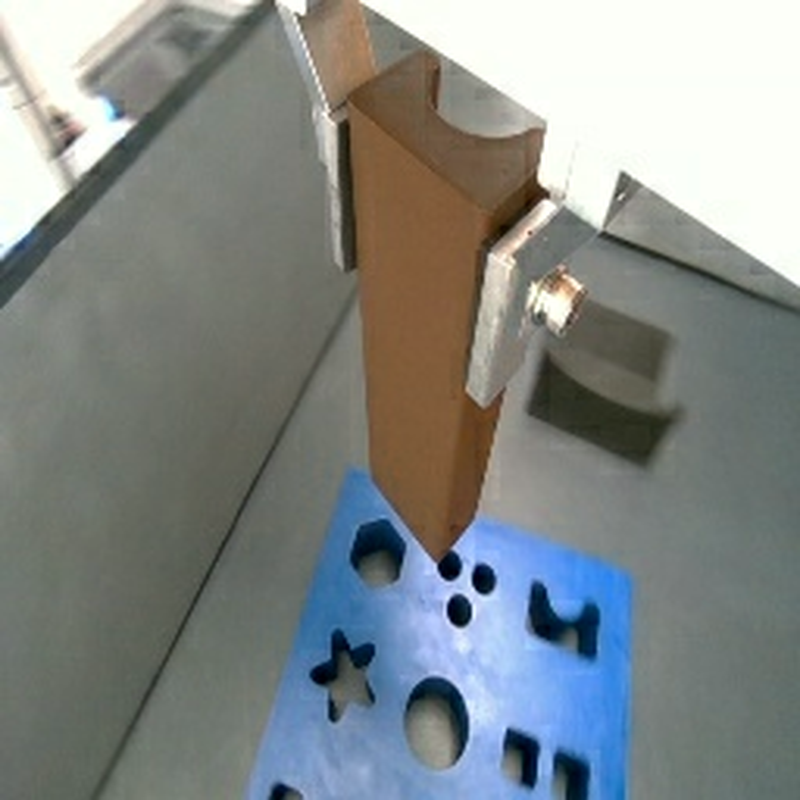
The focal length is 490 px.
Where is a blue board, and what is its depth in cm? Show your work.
Position in the image: (523, 639)
Opposite edges: (299, 633), (627, 737)
Apparent span = sqrt((627 - 299)^2 + (737 - 633)^2) = 344 px
True span: about 22.7 cm
Depth = focal length * true span / apparent span = 490 * 22.7 / 344 = 32.3 cm
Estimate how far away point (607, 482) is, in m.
0.455
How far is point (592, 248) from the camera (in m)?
0.588
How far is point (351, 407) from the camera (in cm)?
48.8
